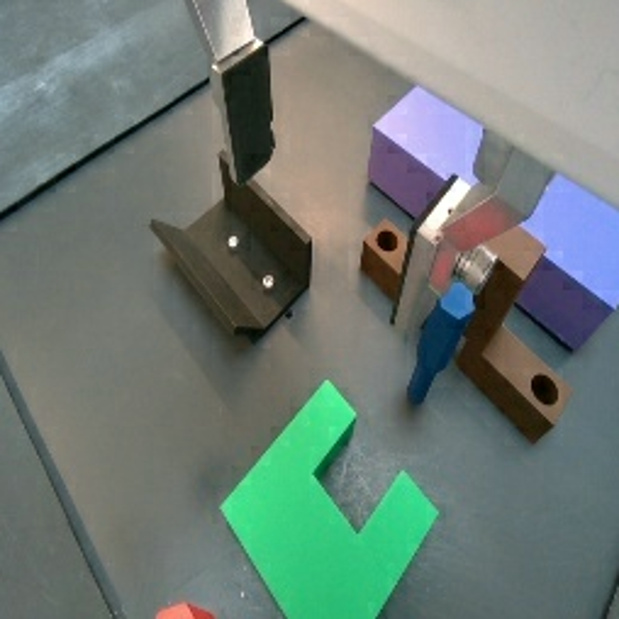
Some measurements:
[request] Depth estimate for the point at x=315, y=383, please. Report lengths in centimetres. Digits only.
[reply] 31.3
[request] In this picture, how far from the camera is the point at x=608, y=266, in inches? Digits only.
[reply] 11.8
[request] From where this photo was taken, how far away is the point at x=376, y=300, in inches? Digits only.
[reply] 13.7
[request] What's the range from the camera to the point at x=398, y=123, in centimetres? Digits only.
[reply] 37.3
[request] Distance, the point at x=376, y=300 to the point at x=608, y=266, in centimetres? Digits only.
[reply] 18.1
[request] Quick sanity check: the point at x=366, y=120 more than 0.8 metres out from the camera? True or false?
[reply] false
